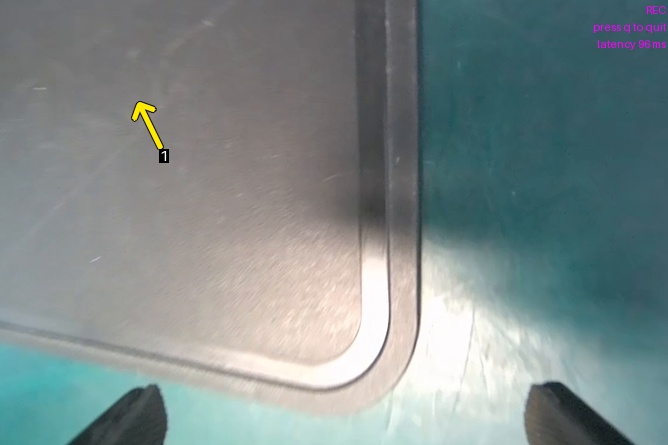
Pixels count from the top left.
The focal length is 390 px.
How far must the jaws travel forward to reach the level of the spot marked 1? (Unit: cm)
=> 10.1
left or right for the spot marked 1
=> left
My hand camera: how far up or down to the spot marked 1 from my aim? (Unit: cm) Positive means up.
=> 4.8
